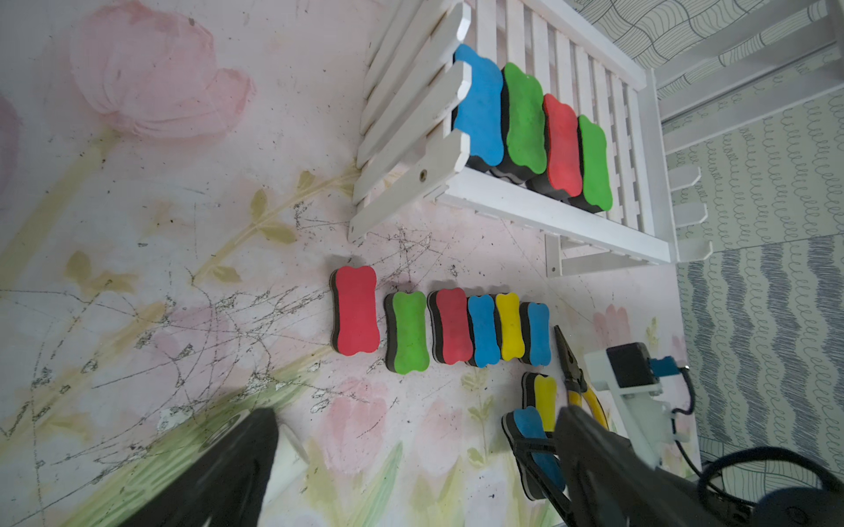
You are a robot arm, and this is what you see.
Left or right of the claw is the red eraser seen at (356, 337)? Hmm, left.
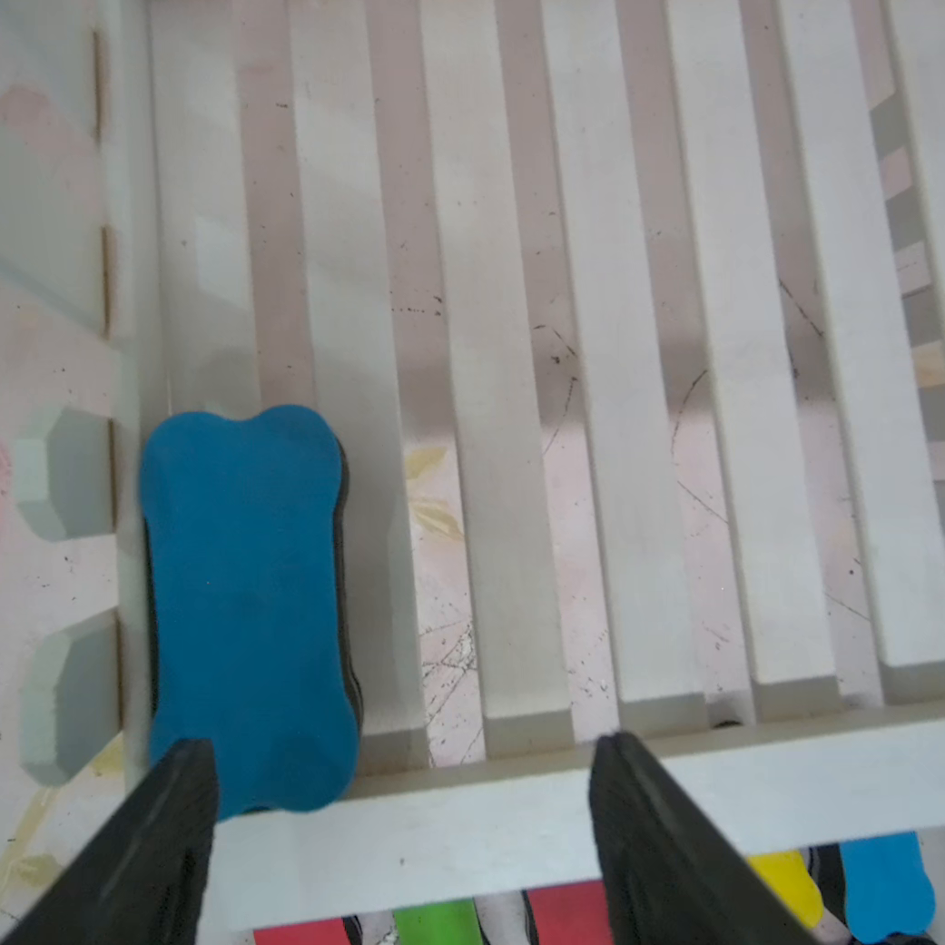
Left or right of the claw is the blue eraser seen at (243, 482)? Hmm, left.
